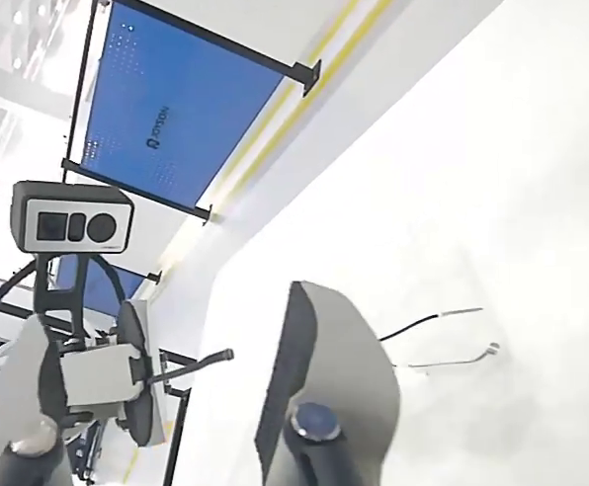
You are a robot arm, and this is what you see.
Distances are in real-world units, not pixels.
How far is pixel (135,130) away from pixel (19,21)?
314.2 cm
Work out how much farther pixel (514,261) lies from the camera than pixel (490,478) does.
4.1 cm
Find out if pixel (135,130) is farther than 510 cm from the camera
no
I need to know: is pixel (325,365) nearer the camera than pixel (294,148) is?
yes
